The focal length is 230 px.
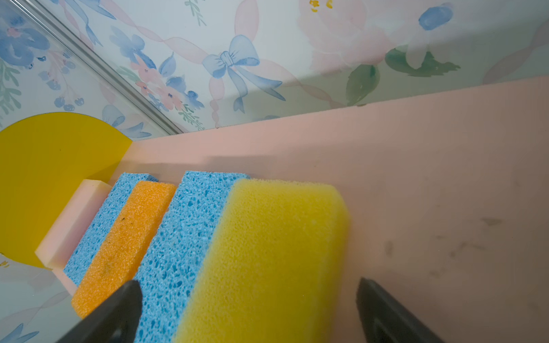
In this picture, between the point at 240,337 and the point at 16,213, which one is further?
the point at 16,213

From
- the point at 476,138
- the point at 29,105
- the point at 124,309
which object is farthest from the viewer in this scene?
the point at 29,105

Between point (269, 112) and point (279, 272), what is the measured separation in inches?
18.22

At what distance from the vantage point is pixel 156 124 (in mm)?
737

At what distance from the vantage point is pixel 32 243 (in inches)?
10.18

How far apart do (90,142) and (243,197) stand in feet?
1.02

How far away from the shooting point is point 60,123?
279mm

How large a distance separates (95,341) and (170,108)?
71.1 centimetres

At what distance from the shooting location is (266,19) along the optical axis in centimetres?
34.8

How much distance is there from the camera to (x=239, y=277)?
0.11 metres

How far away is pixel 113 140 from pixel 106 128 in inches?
0.79

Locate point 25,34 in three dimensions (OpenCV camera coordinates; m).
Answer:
(-0.584, -0.302, 0.459)

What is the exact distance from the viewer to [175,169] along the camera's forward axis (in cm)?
24.7

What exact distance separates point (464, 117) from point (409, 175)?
0.04 meters

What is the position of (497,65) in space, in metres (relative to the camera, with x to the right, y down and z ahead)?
(0.271, -0.123, 0.309)

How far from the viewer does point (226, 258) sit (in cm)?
12.0

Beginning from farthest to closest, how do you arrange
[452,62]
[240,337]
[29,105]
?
[29,105], [452,62], [240,337]

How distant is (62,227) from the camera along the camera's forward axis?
25.5cm

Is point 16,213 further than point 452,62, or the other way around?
point 452,62

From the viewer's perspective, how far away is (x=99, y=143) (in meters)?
0.32

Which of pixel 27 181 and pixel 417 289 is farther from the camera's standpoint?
pixel 27 181

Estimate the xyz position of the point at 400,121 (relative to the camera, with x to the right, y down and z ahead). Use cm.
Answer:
(7.4, -2.8, 14.5)
